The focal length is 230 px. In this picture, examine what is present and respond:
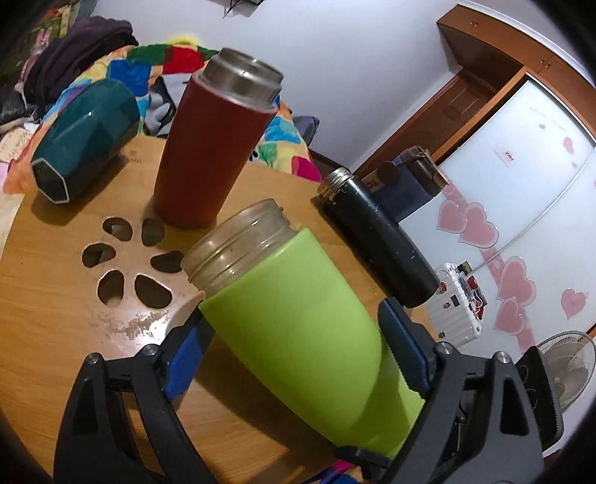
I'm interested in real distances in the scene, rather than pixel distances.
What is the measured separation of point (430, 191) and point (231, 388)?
1.072 feet

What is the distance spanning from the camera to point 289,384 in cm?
8.6

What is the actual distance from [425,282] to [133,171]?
13.87 inches

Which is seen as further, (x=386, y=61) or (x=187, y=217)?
(x=386, y=61)

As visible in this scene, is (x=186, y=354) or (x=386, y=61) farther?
(x=386, y=61)

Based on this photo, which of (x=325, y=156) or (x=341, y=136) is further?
(x=325, y=156)

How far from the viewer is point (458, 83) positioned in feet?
5.20

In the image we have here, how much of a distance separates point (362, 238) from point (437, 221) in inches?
51.21

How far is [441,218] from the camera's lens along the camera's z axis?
4.161 feet

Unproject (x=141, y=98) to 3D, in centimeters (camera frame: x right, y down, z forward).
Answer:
(-40.6, -36.9, 40.0)

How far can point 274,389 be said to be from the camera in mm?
92

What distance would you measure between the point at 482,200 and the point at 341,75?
4.969 feet

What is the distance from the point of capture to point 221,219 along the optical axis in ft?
0.64

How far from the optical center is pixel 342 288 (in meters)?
0.10

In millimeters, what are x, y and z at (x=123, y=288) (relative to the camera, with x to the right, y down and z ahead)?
(-111, 30, 112)

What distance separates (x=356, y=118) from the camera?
6.737ft

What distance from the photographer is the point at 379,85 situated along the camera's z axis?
1750 mm

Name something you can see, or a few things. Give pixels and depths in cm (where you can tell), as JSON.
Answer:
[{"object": "red flask", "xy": [212, 149], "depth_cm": 11.9}, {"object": "black flask", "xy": [376, 235], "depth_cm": 28.0}, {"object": "round wooden table", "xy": [48, 317]}, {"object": "lime green cup", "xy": [309, 335], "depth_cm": 8.3}, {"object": "teal faceted cup", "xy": [82, 145]}]
